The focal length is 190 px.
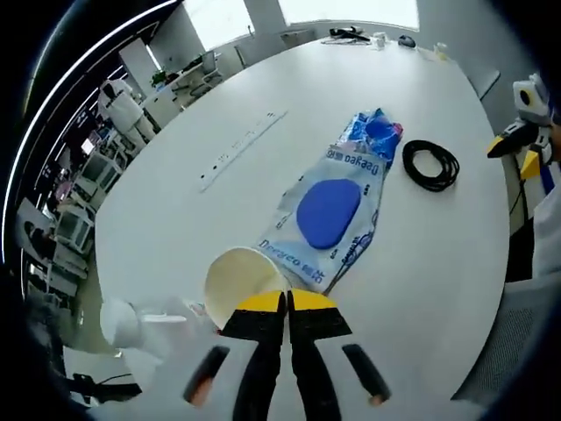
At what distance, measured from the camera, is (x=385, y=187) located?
0.822ft

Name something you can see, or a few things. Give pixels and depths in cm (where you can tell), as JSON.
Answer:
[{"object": "white table", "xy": [175, 219], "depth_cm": 32.6}, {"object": "cream paper cup", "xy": [241, 282]}, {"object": "coiled black cable", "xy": [430, 164]}, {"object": "long white strip", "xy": [241, 149], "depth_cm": 37.9}]

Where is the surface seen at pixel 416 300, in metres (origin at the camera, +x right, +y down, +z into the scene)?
(0.159, 0.112, 0.162)

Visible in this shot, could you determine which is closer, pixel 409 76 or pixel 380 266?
pixel 380 266

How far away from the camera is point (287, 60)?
0.741 metres

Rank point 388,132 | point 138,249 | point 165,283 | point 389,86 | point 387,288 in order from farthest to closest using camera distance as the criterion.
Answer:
point 389,86, point 138,249, point 388,132, point 165,283, point 387,288

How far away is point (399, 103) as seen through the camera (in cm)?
35.5

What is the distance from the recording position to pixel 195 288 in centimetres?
24.2

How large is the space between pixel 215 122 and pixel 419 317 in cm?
65.2

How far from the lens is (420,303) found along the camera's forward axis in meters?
0.158

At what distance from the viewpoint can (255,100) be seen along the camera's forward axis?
1.665ft

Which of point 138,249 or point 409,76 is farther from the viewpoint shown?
point 409,76

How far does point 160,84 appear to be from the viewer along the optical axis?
2.080 m

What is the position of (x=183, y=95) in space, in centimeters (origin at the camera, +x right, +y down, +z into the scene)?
(-204.1, -225.3, 275.5)

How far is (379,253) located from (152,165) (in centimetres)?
67.0

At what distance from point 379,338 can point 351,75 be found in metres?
0.699

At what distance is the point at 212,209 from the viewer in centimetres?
31.2

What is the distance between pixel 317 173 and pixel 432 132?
29.1cm
